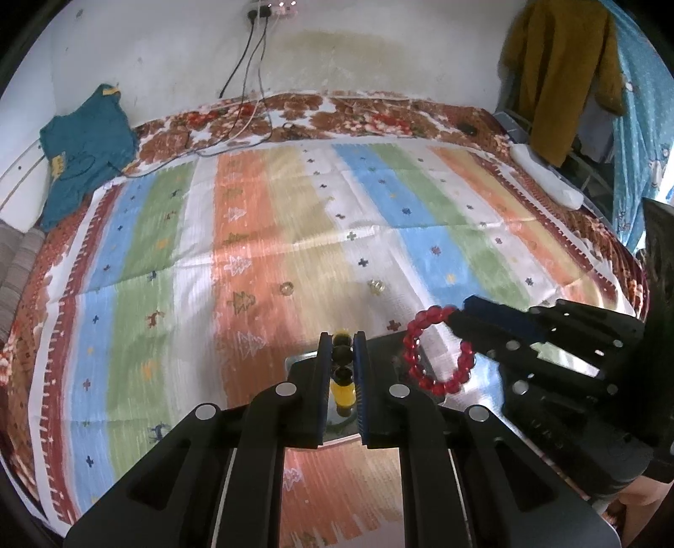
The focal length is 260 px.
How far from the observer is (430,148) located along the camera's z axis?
2.515ft

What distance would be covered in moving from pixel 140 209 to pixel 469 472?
2.145ft

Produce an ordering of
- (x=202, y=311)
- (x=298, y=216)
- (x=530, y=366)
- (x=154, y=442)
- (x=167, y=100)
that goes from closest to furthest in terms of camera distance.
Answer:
(x=530, y=366)
(x=154, y=442)
(x=202, y=311)
(x=298, y=216)
(x=167, y=100)

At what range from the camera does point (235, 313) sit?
1.062 ft

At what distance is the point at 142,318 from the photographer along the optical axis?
0.960ft

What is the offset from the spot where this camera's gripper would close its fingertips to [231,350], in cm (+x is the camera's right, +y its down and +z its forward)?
(-13.5, 5.4, 15.7)

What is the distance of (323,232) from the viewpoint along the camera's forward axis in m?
0.437

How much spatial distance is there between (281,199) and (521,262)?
1.720 feet

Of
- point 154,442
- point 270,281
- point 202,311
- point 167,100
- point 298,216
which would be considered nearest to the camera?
point 154,442

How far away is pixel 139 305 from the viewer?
30.3 cm

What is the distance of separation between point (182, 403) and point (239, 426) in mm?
251

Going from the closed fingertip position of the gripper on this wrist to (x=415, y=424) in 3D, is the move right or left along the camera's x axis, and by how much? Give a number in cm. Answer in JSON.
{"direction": "right", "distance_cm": 2.0}

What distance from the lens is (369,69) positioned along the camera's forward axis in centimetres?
80.2

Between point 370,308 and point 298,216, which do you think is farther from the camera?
point 298,216

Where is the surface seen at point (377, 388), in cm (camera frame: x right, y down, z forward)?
(1.2, 3.7, 8.0)

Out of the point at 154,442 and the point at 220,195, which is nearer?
the point at 154,442

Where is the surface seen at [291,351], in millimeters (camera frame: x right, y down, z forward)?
(-61, 91, 306)

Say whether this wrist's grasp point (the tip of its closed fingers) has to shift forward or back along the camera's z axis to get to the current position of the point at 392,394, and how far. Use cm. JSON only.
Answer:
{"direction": "back", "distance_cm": 5.6}

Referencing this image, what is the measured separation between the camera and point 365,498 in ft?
0.622

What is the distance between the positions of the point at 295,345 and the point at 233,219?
0.272 metres

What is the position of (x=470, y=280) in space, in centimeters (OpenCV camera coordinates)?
(22.5, 0.4, 41.3)

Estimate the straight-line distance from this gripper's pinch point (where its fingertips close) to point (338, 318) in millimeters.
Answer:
215

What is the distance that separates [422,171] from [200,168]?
585 mm

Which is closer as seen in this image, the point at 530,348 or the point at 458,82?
the point at 530,348

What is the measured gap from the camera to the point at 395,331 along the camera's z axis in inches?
13.42

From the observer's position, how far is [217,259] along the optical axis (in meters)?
0.376

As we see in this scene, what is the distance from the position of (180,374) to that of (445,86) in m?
1.381
